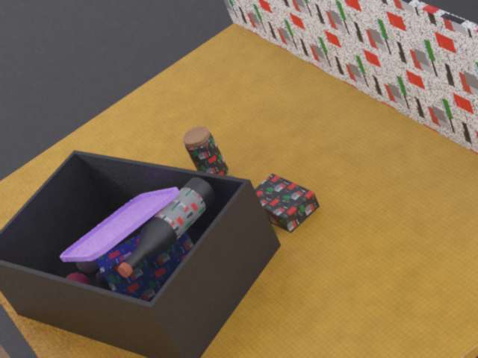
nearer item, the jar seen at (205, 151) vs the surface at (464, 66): surface at (464, 66)
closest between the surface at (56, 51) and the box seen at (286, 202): box seen at (286, 202)
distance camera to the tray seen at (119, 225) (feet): 8
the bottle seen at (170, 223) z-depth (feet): 8
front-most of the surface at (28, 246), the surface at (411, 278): surface at (411, 278)
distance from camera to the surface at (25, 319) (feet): 9
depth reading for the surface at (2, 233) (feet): 9
